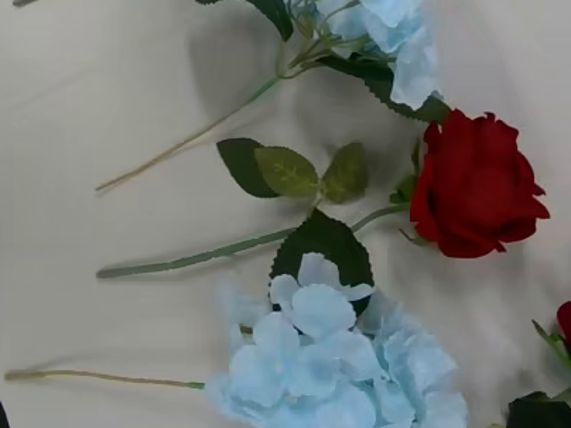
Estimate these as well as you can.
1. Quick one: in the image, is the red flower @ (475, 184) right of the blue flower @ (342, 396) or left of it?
Right.
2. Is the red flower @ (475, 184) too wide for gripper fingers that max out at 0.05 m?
Yep.
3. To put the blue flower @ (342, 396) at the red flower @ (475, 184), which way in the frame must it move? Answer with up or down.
Up.
